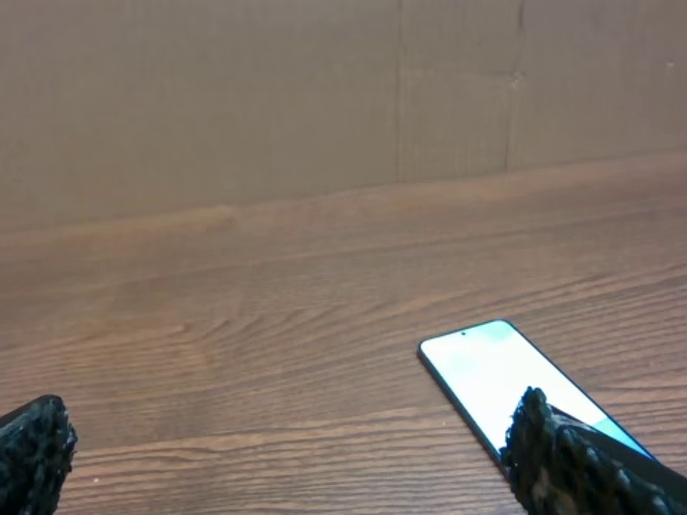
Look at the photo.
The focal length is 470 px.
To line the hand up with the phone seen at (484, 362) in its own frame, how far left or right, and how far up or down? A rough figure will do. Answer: Right: 0.13 meters and down: 0.14 meters
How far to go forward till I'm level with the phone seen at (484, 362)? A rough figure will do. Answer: 0.19 meters
